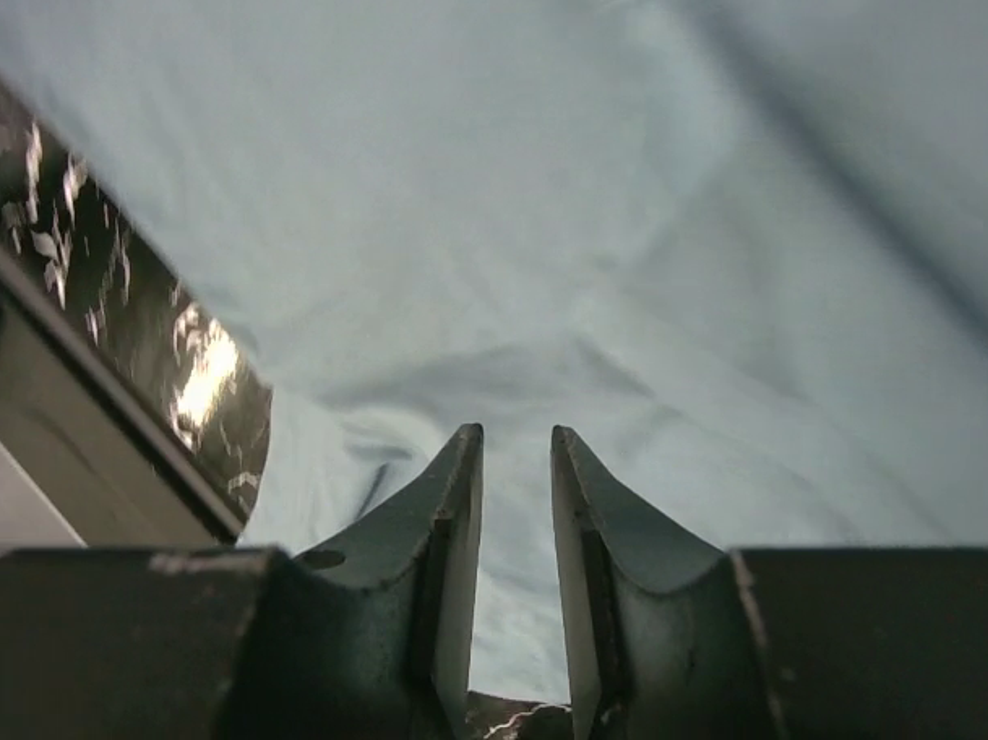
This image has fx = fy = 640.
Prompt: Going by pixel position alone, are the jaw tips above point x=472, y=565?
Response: yes

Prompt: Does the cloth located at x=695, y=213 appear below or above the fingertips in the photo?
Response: above

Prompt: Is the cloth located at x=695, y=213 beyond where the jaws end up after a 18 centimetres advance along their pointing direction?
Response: no

